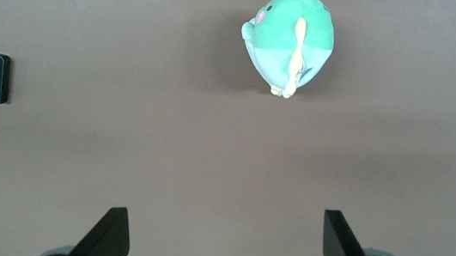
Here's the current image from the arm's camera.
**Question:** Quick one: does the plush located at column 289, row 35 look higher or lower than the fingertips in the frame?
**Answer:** higher

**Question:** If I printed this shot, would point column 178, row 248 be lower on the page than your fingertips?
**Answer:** yes

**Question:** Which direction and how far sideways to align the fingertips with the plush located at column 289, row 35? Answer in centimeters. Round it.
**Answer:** right by 6

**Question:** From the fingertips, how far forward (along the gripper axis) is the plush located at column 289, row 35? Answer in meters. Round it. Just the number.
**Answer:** 0.24

